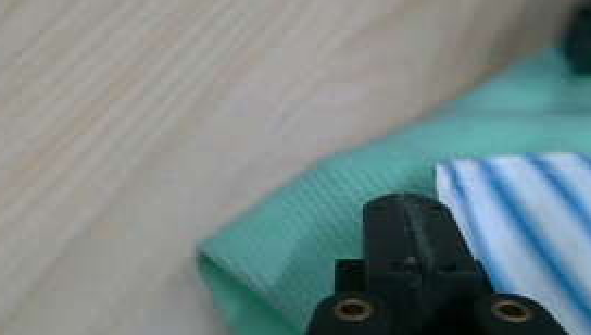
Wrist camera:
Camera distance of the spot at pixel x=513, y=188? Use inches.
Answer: 5.1 in, roughly.
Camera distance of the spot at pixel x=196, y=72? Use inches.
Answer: 7.0 in, roughly.
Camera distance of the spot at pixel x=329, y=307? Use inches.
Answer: 2.8 in, roughly.
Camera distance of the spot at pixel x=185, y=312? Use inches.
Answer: 5.4 in, roughly.
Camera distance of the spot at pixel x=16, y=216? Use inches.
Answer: 6.1 in, roughly.
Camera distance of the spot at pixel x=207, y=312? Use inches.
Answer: 5.4 in, roughly.
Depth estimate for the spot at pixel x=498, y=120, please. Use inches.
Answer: It's roughly 6.2 in from the lens.
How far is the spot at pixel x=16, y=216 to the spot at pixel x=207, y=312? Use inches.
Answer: About 2.6 in apart.
